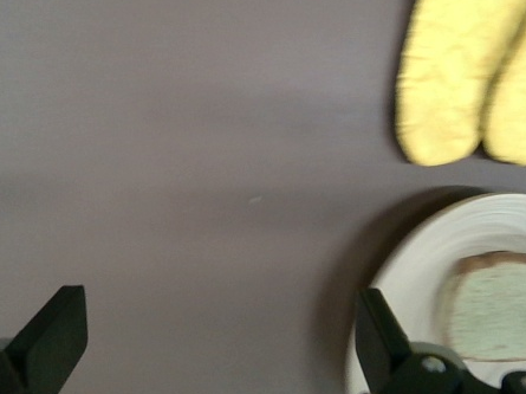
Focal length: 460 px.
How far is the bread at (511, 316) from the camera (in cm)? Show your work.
True span ≈ 11.0 cm
Edge pixels: (510, 360), (514, 253)
Apparent span = √((514 - 510)² + (360 - 253)²) = 107 px
Depth = focal length × true span / apparent span = 460 × 11.0 / 107 = 47.3 cm
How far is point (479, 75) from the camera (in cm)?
43.4
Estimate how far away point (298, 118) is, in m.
0.403
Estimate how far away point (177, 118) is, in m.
0.373
